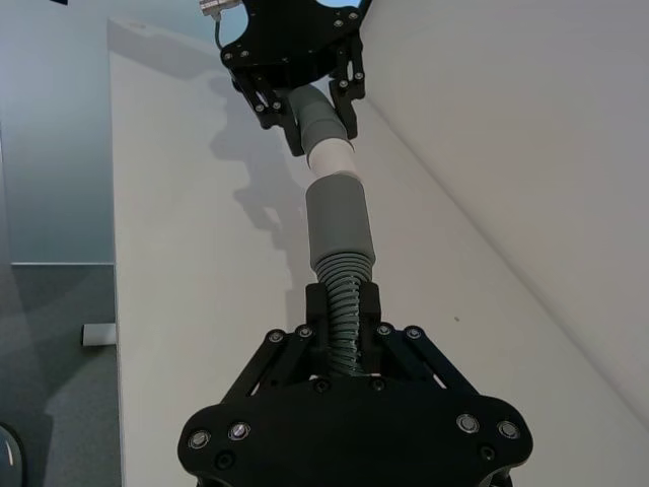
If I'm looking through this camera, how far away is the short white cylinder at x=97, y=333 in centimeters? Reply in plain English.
The camera sees the short white cylinder at x=97, y=333 at a depth of 115.3 centimeters.
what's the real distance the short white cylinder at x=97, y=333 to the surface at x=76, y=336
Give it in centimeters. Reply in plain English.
Between the short white cylinder at x=97, y=333 and the surface at x=76, y=336, the distance is 5.8 centimeters.
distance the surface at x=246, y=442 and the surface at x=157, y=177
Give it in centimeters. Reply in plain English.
The surface at x=246, y=442 and the surface at x=157, y=177 are 38.2 centimeters apart.
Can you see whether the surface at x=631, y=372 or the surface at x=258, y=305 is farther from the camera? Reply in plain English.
Of the pair the surface at x=631, y=372 and the surface at x=258, y=305, the one farther out is the surface at x=631, y=372.
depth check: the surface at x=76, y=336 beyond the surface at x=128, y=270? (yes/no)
Yes.
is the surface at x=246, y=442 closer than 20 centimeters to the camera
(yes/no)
Yes.
